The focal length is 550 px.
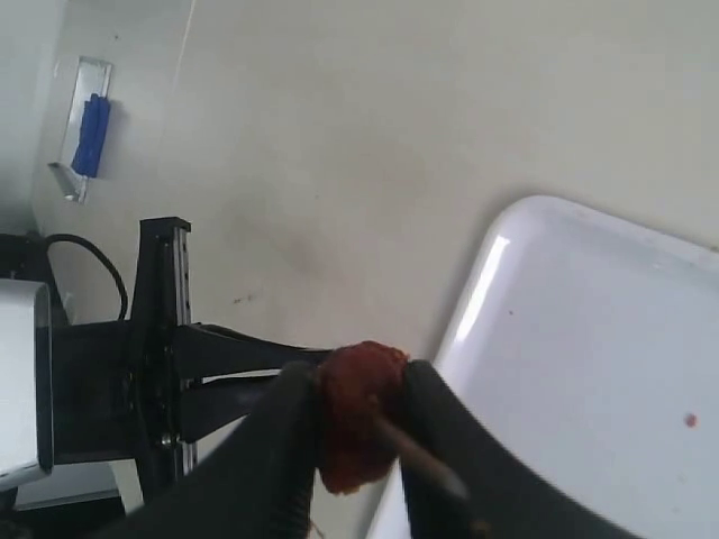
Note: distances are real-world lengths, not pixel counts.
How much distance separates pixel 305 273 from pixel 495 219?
0.651 ft

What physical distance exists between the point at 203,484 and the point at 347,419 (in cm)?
3.8

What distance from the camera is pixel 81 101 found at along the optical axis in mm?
1080

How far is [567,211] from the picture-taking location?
10.04 inches

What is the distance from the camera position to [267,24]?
571 millimetres

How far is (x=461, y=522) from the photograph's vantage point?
0.064 m

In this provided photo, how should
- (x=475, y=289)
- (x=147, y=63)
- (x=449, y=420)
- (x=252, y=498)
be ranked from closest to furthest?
(x=252, y=498) < (x=449, y=420) < (x=475, y=289) < (x=147, y=63)

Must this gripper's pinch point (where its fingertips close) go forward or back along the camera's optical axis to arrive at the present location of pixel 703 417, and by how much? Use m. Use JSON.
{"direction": "forward", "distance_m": 0.084}

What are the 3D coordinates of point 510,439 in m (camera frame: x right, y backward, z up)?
(0.074, -0.269, -0.092)

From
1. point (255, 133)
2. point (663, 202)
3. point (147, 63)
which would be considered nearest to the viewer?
point (663, 202)

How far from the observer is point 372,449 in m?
0.105

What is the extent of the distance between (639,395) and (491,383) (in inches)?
2.93

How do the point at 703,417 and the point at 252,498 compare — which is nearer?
the point at 252,498

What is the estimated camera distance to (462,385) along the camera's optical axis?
29.7cm

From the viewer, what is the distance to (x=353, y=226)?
40.3 cm

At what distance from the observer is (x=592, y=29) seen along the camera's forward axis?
0.878 ft

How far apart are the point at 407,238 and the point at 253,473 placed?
285 millimetres

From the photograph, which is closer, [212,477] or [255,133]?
[212,477]

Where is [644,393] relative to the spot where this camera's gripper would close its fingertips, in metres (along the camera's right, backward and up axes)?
(0.115, -0.102, -0.026)

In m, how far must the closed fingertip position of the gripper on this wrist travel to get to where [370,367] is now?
0.013

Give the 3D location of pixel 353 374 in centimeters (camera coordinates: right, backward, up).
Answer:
(-0.1, -10.9, -2.5)

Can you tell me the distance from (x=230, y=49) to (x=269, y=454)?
2.061ft

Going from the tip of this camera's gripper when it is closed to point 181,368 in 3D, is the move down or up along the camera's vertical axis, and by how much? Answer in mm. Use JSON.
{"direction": "down", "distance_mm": 23}

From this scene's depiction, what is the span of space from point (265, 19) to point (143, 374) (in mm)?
436

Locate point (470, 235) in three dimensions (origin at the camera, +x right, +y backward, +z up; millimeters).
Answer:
(63, -311, 7)

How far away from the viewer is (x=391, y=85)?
39.1cm

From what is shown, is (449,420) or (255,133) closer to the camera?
(449,420)
